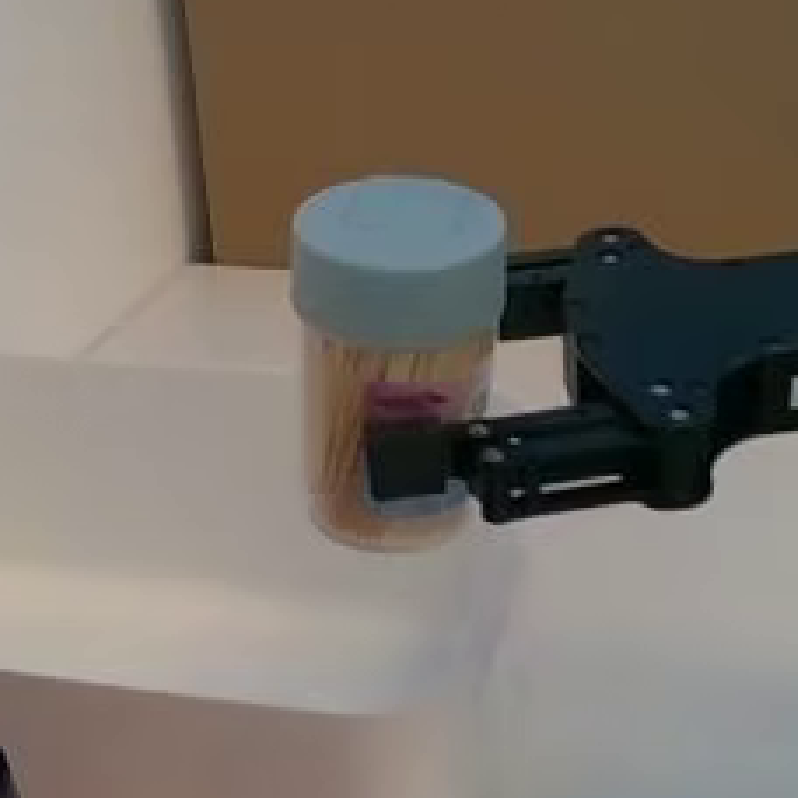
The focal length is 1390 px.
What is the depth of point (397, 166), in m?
0.900
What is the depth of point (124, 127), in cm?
87.9
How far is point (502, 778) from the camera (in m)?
0.509
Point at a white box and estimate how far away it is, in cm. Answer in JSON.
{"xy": [75, 558], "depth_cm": 62.3}
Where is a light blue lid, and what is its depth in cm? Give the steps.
Pixel: (393, 253)
Edge pixels: (292, 260), (505, 260)
Apparent size = 505 - 292 = 213 px
Actual size ≈ 4.9 cm
Depth = focal length * actual size / apparent size = 1390 * 4.9 / 213 = 32.0 cm
